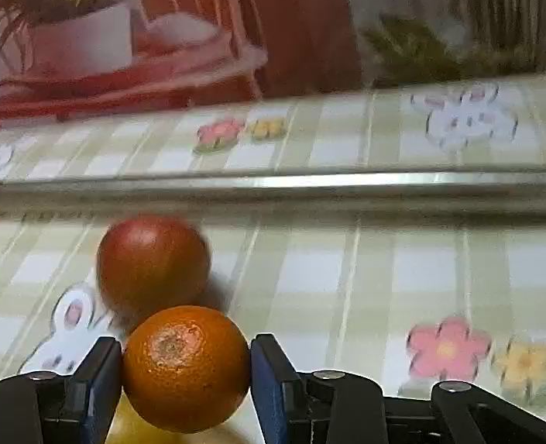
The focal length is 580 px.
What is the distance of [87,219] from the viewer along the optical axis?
0.42 metres

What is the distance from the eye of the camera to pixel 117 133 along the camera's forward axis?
20.70 inches

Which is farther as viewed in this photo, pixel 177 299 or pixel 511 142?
pixel 511 142

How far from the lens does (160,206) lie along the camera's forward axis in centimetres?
39.4

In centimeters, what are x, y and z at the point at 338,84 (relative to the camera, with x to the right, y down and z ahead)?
(8.2, -16.7, 69.8)

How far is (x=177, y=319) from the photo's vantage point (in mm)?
135

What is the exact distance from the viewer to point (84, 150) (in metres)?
0.51

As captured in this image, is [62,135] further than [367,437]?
Yes

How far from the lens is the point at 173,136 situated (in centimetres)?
49.7

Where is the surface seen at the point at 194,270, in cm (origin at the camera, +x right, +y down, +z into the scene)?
(-4.1, 2.6, 30.6)

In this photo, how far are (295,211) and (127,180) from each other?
0.414 ft

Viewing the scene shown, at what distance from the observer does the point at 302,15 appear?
25.36 inches

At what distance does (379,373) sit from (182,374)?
0.558ft

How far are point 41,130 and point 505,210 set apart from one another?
0.48m

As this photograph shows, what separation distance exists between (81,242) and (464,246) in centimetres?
26.1

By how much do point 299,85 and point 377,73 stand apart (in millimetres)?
99

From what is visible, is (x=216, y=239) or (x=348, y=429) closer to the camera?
(x=348, y=429)

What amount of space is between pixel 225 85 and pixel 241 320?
45.5cm

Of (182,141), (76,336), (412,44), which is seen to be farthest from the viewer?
(412,44)

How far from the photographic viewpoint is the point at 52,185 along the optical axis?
42.6cm

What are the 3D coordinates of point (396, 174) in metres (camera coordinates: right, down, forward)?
(0.073, -0.028, 0.339)

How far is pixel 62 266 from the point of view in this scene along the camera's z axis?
0.39 meters

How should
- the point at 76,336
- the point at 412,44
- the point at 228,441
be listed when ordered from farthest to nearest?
the point at 412,44
the point at 76,336
the point at 228,441
